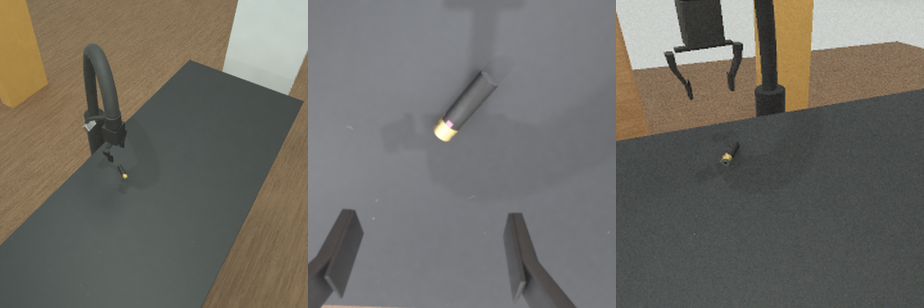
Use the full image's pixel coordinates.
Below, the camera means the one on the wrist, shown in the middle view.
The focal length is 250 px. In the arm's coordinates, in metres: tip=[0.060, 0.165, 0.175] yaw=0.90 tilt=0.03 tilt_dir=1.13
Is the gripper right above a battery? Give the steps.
Battery: pixel (465, 105)
Spot straight below the gripper: (440, 94)
Gap right in the image ≈ 0.020 m
Gap up in the image ≈ -0.001 m
Image right, in the arm's axes = (cos(yaw), sin(yaw)) = (cos(0.90), sin(0.90)) = (0.622, 0.783)
Image up, in the arm's axes = (-sin(yaw), cos(yaw)) = (-0.783, 0.622)
Move = gap right × image right + gap up × image up = 0.020 × (0.622, 0.783) + (-0.001) × (-0.783, 0.622) = (0.013, 0.015) m
Goal = tip + move = (0.060, 0.165) + (0.013, 0.015) = (0.073, 0.180) m
Distance to move = √(0.013² + 0.015²) = 0.01985 m
Lined up (within 0.02 m)? 0.01985 < 0.02, so yes
